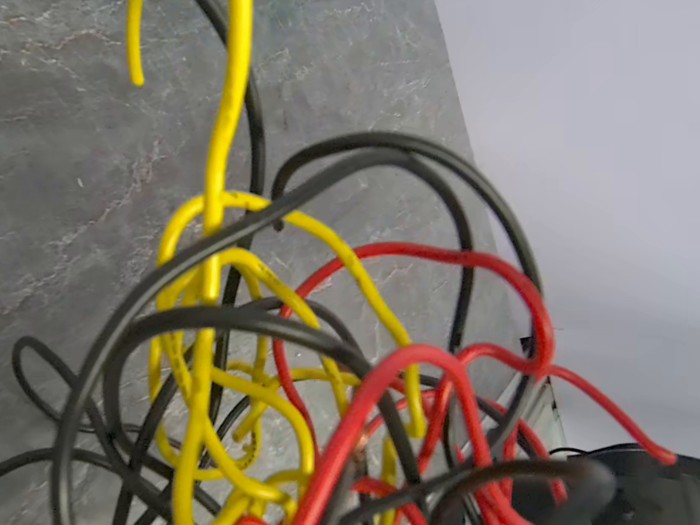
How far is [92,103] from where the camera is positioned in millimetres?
199

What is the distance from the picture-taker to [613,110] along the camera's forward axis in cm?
61.8

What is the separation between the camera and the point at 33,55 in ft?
0.592

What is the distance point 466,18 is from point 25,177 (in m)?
0.559

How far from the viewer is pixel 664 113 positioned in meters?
0.606

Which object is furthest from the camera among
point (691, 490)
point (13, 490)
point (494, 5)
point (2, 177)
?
point (494, 5)

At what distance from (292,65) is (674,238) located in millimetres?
465

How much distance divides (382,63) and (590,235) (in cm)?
31.7

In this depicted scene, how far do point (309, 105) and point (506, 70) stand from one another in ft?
1.156

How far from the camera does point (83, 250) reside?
179 mm

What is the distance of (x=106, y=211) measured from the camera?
19.2 cm

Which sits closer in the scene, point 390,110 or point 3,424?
point 3,424

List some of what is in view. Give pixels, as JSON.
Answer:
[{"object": "cables", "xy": [319, 438]}]

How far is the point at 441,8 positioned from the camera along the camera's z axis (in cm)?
63.7

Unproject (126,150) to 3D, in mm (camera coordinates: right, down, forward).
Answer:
(-93, -44, 208)

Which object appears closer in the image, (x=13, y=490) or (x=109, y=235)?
(x=13, y=490)

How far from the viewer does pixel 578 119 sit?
0.626 m

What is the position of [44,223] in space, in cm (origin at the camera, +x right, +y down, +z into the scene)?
(-10.7, -1.4, 16.7)
